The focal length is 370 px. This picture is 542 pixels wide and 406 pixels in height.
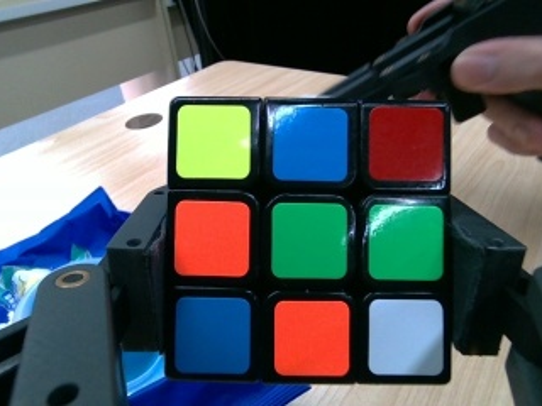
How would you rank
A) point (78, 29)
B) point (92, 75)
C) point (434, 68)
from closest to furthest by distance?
point (434, 68), point (78, 29), point (92, 75)

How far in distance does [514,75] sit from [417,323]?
0.480 feet

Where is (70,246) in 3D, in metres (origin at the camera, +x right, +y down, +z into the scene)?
(-0.142, 0.031, 0.252)

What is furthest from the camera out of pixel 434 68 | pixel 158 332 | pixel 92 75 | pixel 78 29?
pixel 92 75

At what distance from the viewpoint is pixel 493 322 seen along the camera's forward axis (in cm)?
7.6

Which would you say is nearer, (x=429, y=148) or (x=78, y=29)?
(x=429, y=148)

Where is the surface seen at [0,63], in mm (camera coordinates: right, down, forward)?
(-977, -506, 1272)

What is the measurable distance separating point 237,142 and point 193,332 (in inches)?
1.72

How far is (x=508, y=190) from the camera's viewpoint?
0.988 ft

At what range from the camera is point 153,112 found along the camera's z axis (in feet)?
1.630

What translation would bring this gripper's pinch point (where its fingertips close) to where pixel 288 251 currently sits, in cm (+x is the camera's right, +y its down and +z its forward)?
(-0.2, 0.4, -3.1)

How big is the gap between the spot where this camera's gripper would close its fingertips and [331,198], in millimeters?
33

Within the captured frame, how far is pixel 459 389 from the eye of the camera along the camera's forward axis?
17.9 cm

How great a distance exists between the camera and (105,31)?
5.049ft

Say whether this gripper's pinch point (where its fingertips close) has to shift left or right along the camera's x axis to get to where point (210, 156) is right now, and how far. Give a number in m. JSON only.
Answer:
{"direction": "left", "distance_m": 0.019}

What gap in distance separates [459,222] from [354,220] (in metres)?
0.024

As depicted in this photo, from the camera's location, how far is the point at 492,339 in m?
0.078

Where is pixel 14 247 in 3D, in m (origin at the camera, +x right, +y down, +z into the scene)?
(-0.181, 0.032, 0.249)

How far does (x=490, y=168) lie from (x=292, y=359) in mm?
316

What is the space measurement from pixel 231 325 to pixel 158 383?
86 mm

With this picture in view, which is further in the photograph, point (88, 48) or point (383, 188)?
point (88, 48)

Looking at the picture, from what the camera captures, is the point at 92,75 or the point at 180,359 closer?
the point at 180,359

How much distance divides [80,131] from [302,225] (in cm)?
47.3

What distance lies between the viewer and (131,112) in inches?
19.80

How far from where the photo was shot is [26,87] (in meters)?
1.363

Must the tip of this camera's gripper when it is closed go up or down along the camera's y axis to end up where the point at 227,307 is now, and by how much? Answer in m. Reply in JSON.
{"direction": "down", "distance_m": 0.017}

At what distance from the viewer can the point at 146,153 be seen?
400 millimetres
